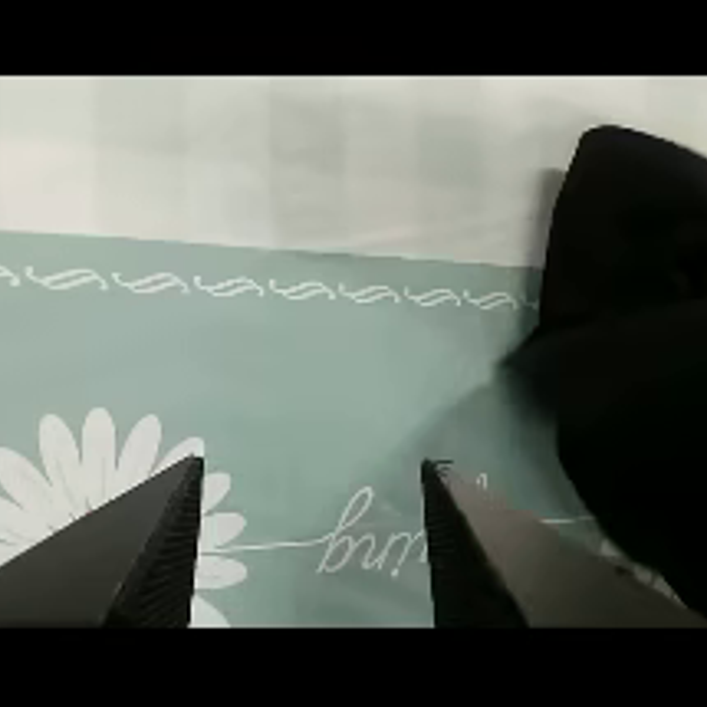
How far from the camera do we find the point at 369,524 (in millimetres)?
368

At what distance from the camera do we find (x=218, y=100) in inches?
14.20

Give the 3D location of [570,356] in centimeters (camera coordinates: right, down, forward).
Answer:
(10.7, 0.2, 39.3)

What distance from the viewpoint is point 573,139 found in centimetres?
44.9

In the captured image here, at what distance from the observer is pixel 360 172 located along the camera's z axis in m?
0.39

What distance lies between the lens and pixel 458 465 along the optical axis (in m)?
0.39

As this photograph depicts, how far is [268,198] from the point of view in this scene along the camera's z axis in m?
0.37

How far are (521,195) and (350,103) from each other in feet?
0.35

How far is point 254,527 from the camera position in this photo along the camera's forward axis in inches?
13.55

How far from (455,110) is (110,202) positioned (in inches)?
7.39

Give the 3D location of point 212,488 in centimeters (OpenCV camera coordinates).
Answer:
(-6.1, 5.8, 33.8)

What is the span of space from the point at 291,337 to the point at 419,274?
3.03 inches

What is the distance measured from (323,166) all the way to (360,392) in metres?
0.11

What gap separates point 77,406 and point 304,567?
122 mm

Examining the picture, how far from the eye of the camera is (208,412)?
1.122 feet

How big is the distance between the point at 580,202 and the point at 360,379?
0.505 ft

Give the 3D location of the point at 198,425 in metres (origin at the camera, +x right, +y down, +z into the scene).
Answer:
(-0.067, 0.031, 0.339)

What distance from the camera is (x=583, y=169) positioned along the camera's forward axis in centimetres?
42.2
